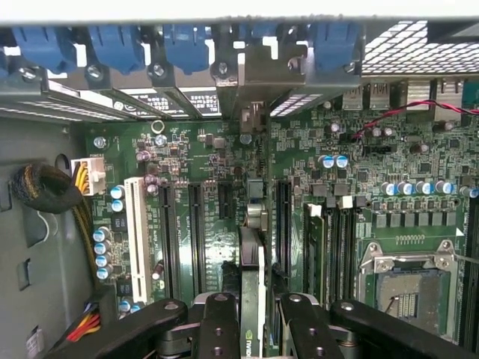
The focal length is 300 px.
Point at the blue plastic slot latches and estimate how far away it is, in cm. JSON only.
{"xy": [183, 45], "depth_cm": 8.0}
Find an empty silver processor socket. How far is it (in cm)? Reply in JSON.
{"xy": [408, 288], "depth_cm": 22.0}
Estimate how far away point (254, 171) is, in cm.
20.8
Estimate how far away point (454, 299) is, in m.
0.223
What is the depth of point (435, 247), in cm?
21.8
